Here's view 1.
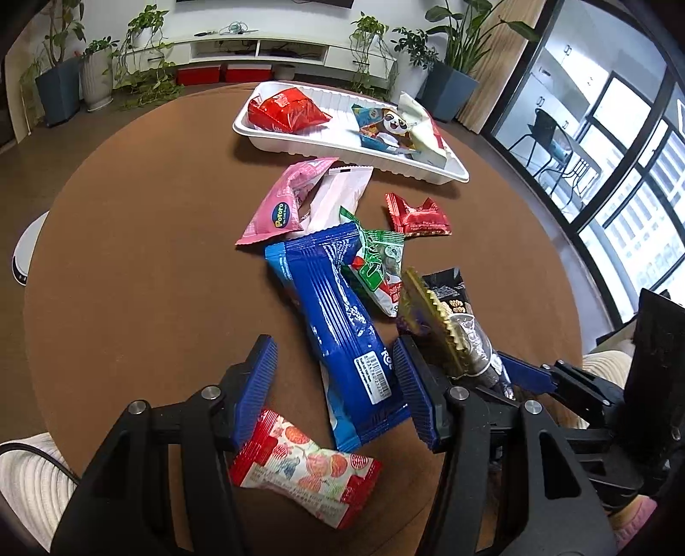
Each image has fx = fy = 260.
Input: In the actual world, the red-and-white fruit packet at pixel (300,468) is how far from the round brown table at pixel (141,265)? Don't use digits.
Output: One hundred fifty-four millimetres.
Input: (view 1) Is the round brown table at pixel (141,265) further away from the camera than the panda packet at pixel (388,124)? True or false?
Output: False.
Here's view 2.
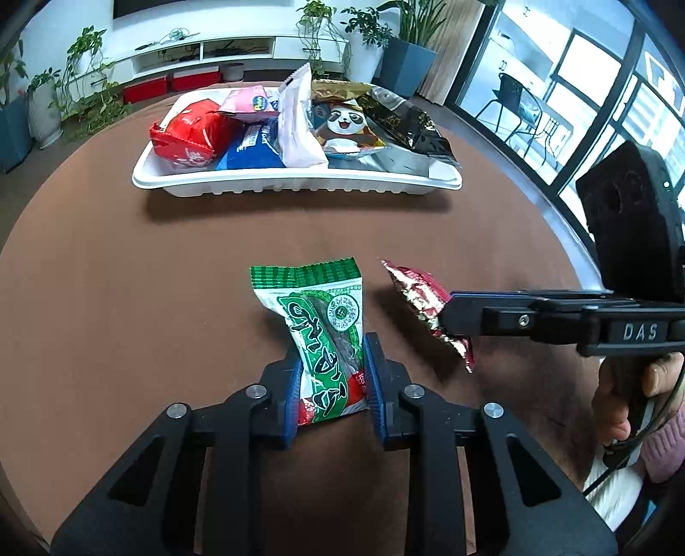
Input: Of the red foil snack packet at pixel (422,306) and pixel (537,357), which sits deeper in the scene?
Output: Pixel (537,357).
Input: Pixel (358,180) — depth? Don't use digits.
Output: One hundred eighty-eight millimetres.
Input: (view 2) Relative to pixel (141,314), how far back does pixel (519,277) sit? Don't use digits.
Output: Eighty-eight millimetres.
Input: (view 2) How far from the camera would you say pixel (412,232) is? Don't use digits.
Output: One hundred ninety-eight millimetres.
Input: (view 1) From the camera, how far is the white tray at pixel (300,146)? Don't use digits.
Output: Two hundred sixteen millimetres.
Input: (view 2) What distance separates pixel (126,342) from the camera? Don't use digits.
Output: One hundred seven millimetres.
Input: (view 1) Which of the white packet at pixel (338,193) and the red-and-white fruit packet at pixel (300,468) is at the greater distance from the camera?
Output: The white packet.
